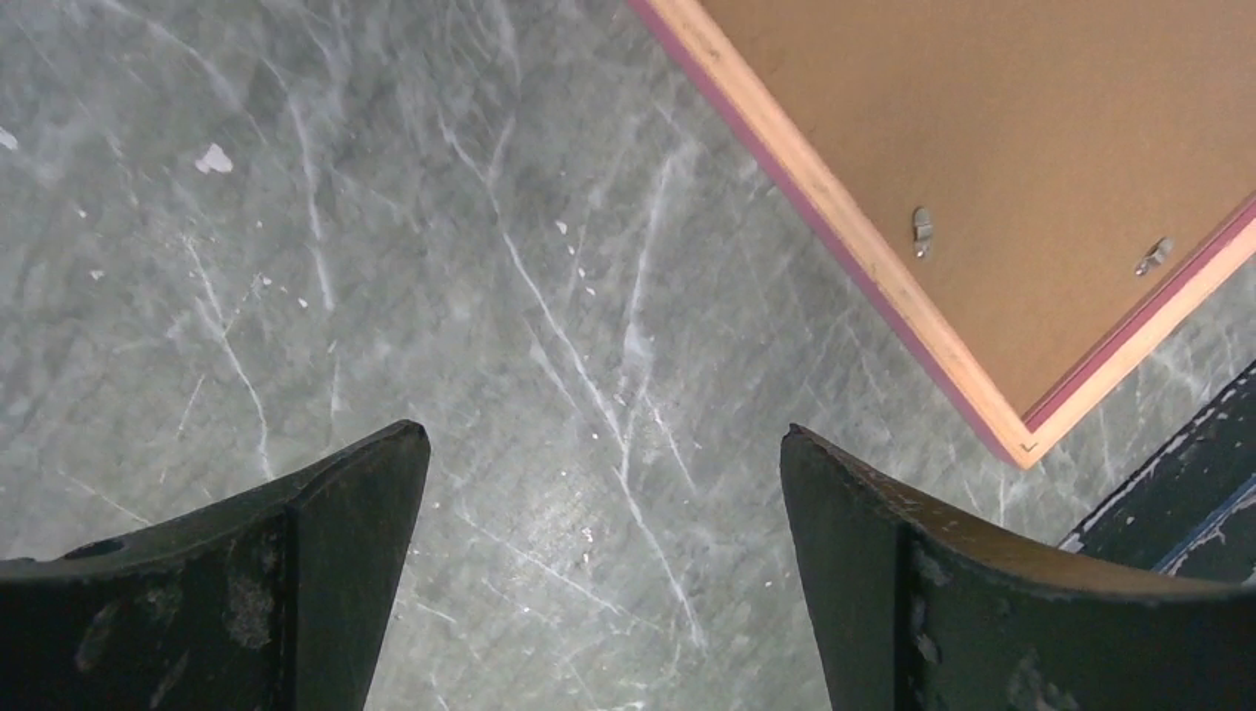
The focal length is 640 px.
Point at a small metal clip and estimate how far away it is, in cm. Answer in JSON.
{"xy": [1157, 255], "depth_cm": 32.0}
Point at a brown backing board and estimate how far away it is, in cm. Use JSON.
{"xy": [1049, 119], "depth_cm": 30.1}
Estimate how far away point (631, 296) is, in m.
0.286
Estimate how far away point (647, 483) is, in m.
0.308
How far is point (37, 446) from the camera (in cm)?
25.5
